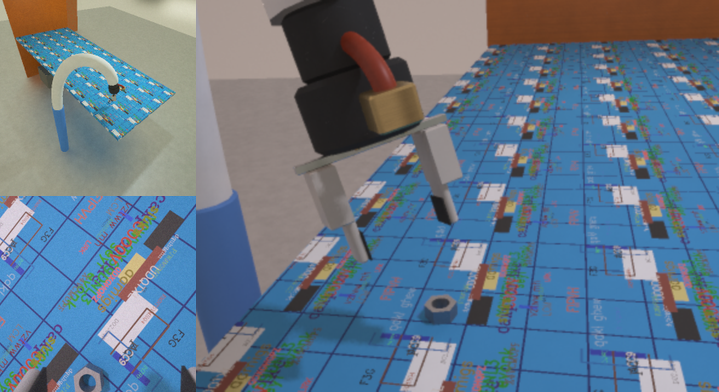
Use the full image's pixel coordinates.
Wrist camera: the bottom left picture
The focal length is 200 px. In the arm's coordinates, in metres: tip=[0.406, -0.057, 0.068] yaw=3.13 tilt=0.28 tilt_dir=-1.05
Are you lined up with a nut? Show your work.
Nut: pixel (86, 388)
Spot straight below the gripper: (128, 340)
Error right in the picture ≈ -0.041 m
Error up in the picture ≈ -0.045 m
Picture right, in the arm's axes = (cos(yaw), sin(yaw)) = (cos(3.13), sin(3.13)) = (-1.000, 0.012)
Picture up, in the arm's axes = (-sin(yaw), cos(yaw)) = (-0.012, -1.000)
Move = error right × picture right + error up × picture up = -0.041 × (-1.000, 0.012) + (-0.045) × (-0.012, -1.000) = (0.042, 0.045) m
Target = tip + move = (0.406, -0.057) + (0.042, 0.045) = (0.448, -0.012) m
Distance to move = √(0.042² + 0.045²) = 0.062 m
Lined up (within 0.02 m)? 0.062 ≥ 0.02, so no
